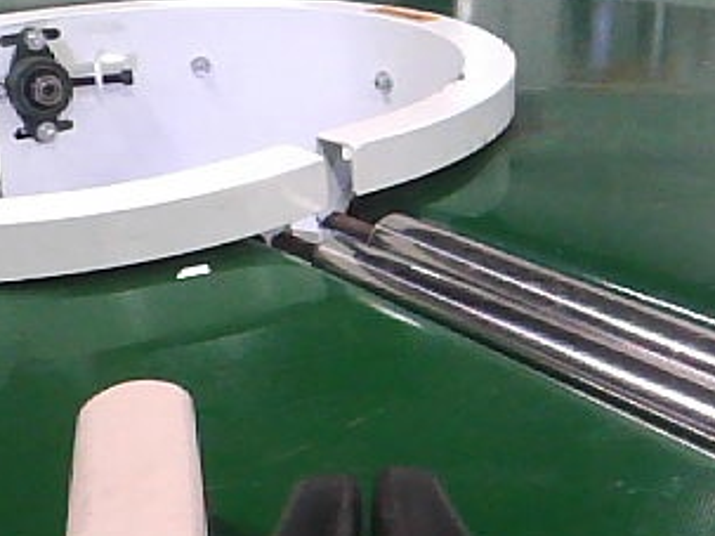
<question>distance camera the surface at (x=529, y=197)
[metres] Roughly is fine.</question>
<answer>~0.72 m</answer>
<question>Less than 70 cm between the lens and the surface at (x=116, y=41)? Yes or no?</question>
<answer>no</answer>
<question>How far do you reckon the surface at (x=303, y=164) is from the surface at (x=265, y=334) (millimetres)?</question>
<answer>~141 mm</answer>
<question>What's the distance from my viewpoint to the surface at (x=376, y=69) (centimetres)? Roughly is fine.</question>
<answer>~106 cm</answer>
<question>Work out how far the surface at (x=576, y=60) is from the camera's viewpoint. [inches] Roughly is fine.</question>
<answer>~41 in</answer>
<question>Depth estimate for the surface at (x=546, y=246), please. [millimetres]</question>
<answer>~653 mm</answer>
